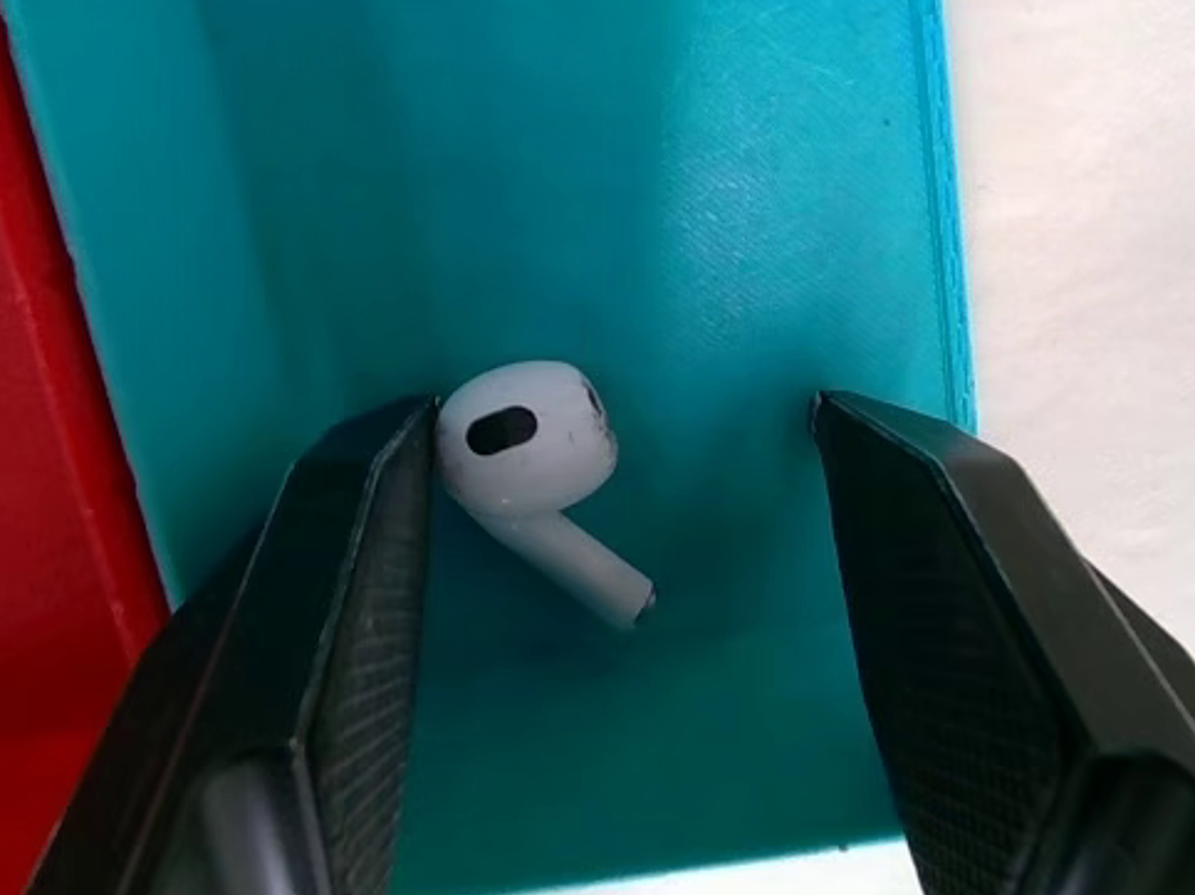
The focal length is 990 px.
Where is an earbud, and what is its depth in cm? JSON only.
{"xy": [528, 448], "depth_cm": 9.4}
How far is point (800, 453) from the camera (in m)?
0.104
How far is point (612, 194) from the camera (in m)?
0.098
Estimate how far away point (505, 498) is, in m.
0.095
